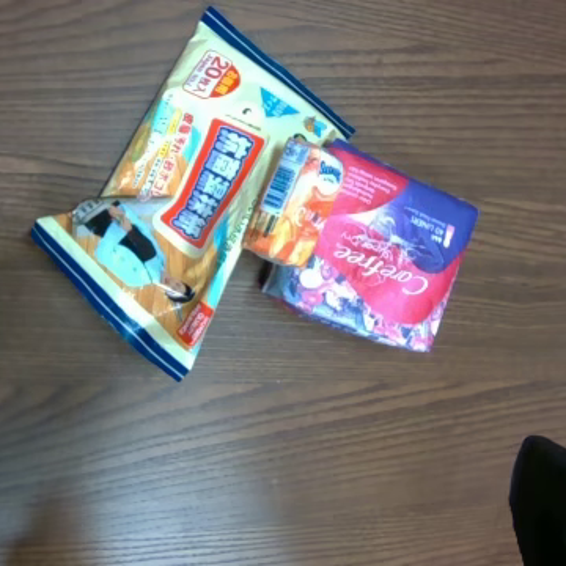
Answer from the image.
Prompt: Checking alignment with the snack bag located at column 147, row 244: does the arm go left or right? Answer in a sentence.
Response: With the gripper as reference, the snack bag located at column 147, row 244 sits to the left.

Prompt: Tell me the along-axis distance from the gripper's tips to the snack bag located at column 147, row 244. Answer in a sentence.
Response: Moving straight along its axis, the tool tip reaches the level of the snack bag located at column 147, row 244 after 0.243m.

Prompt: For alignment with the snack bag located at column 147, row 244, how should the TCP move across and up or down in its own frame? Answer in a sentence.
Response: In the tool frame, pointing the fingers straight at the snack bag located at column 147, row 244 calls for a shift of 0.057m to the left and 0.052m down.

